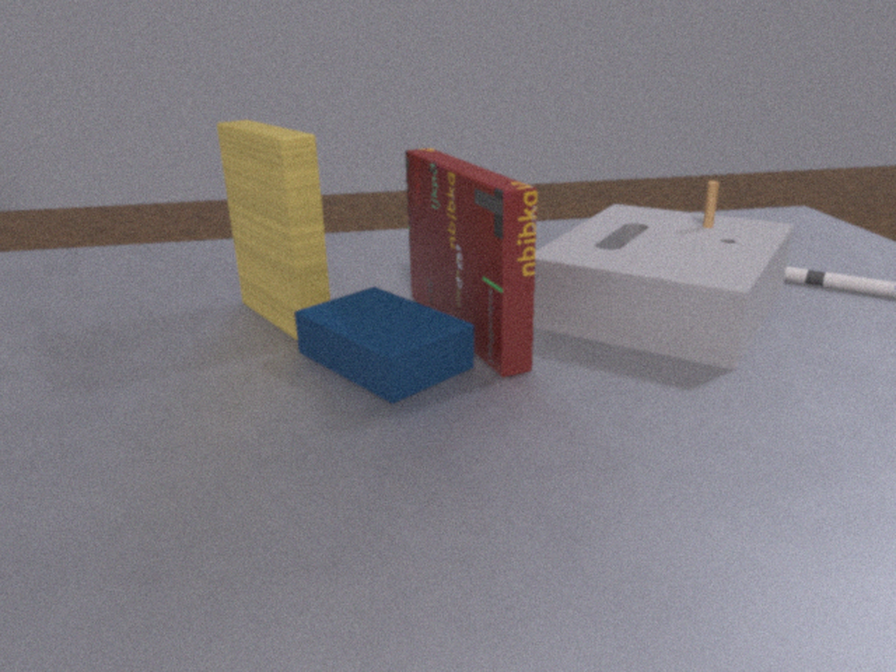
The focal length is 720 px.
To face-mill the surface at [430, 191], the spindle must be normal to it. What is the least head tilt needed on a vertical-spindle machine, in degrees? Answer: 90°
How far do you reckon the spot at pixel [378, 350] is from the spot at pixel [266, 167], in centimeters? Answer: 10 cm
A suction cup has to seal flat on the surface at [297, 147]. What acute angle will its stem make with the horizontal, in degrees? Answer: 0°
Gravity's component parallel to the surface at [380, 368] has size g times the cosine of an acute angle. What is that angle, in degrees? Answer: 0°
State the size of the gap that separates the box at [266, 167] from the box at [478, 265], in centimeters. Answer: 5 cm
